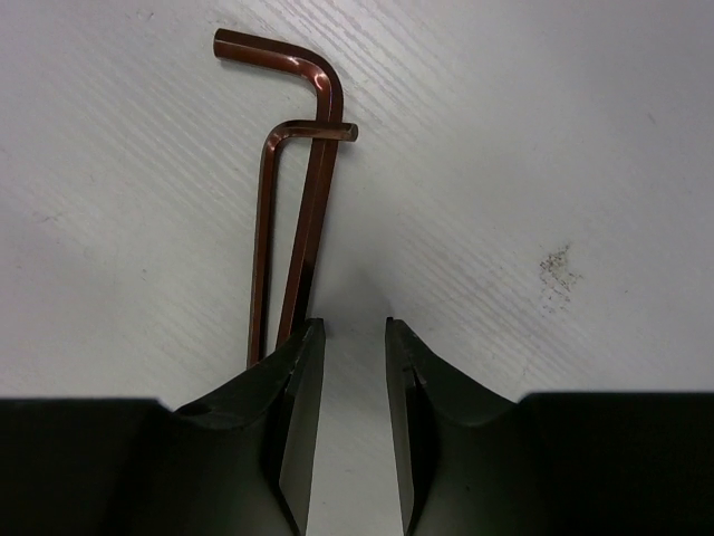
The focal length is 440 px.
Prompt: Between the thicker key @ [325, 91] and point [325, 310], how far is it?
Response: Best guess: 6.9 centimetres.

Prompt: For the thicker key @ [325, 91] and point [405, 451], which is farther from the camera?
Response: The thicker key @ [325, 91] is further.

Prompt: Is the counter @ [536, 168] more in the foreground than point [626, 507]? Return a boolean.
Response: false

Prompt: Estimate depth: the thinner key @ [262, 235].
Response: It's 13.8 centimetres away.

